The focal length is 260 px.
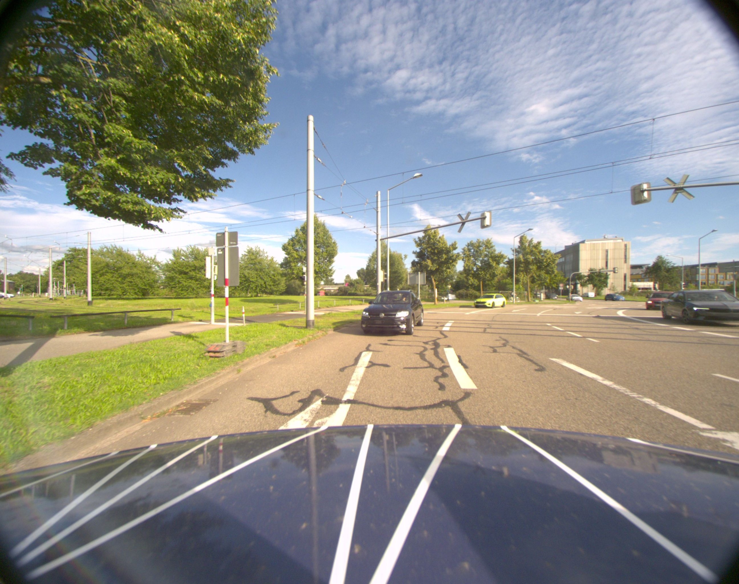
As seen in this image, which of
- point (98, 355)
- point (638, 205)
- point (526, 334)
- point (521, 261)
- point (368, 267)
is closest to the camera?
point (98, 355)

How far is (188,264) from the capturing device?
143ft

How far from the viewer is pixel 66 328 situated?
35.6 feet

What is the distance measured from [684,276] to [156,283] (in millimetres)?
108314

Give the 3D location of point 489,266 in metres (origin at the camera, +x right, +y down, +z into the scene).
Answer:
(15.95, -3.84, 34.82)

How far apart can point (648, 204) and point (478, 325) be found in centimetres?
965

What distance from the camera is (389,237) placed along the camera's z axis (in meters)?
20.1

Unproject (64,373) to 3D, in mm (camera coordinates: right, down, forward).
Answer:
(-6204, 1579, 5243)

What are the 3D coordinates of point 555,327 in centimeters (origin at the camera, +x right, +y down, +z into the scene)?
(833, 145, 1169)

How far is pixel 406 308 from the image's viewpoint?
980 cm

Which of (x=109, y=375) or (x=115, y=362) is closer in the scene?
(x=109, y=375)

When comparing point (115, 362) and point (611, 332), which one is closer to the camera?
point (115, 362)

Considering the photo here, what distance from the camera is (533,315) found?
17130mm

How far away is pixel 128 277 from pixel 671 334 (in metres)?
57.6

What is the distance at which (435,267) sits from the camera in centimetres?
2814

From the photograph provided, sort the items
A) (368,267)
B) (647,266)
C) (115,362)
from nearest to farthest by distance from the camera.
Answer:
1. (115,362)
2. (368,267)
3. (647,266)

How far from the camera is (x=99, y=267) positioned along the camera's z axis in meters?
39.2

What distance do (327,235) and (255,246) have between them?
93.7 ft

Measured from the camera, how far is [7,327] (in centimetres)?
1122

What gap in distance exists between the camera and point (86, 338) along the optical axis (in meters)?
9.34

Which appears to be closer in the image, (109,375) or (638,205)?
(109,375)

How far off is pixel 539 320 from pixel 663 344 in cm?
656

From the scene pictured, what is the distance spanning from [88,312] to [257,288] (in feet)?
85.7
